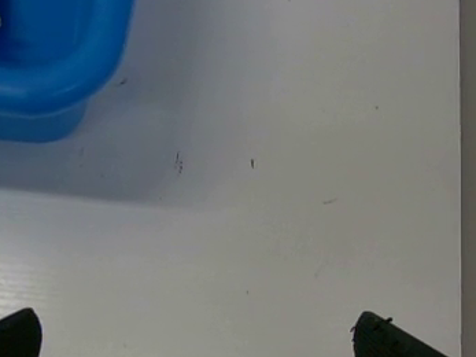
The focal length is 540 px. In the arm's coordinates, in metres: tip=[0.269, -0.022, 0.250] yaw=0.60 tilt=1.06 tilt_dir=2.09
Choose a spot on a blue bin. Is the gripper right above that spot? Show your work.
Blue bin: pixel (19, 84)
Where the gripper would land: (158, 340)
Error right in the image ≈ -0.073 m
Error up in the image ≈ 0.112 m
Image right, in the arm's axes = (cos(yaw), sin(yaw)) = (cos(0.60), sin(0.60)) = (0.825, 0.565)
Image up, in the arm's axes = (-sin(yaw), cos(yaw)) = (-0.565, 0.825)
Move = error right × image right + error up × image up = -0.073 × (0.825, 0.565) + 0.112 × (-0.565, 0.825) = (-0.124, 0.051) m
Goal = tip + move = (0.269, -0.022) + (-0.124, 0.051) = (0.145, 0.029) m
Distance to move = √((-0.124)² + 0.051²) = 0.134 m
Lined up (within 0.02 m)? 0.134 ≥ 0.02, so no
